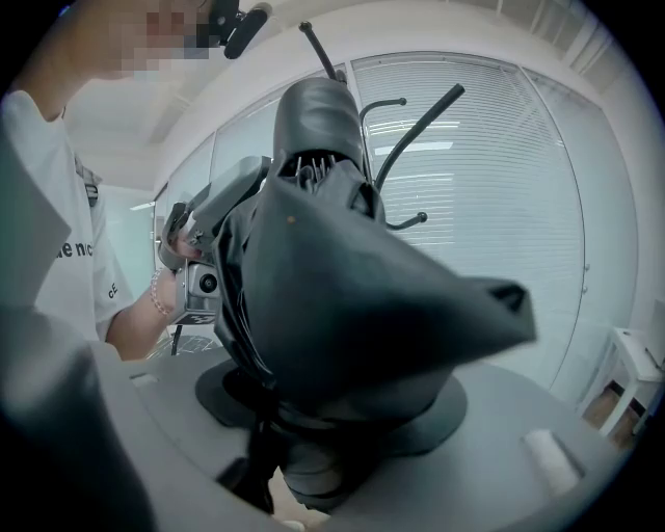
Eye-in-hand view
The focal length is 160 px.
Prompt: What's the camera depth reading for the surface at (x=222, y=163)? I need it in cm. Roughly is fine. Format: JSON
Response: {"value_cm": 109}

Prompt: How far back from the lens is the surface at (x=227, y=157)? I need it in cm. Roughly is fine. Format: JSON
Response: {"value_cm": 107}

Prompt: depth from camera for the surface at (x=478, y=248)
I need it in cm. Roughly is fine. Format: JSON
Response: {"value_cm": 58}

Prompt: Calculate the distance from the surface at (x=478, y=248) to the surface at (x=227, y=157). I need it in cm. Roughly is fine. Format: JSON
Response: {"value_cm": 190}

